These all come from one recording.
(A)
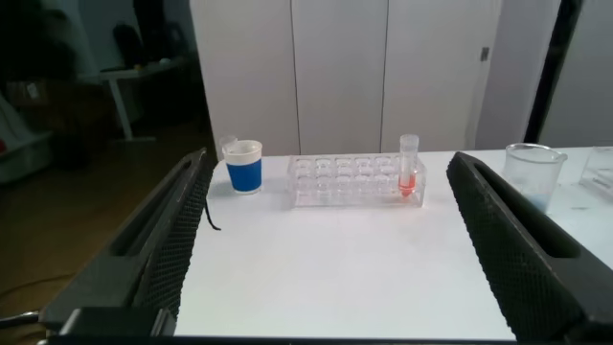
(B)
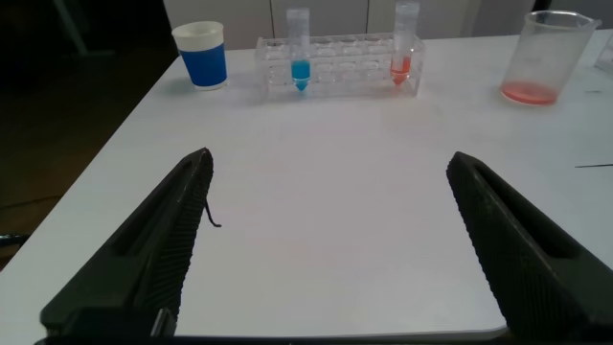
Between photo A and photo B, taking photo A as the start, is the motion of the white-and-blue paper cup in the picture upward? Yes
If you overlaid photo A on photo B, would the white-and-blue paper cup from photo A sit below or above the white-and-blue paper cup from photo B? Below
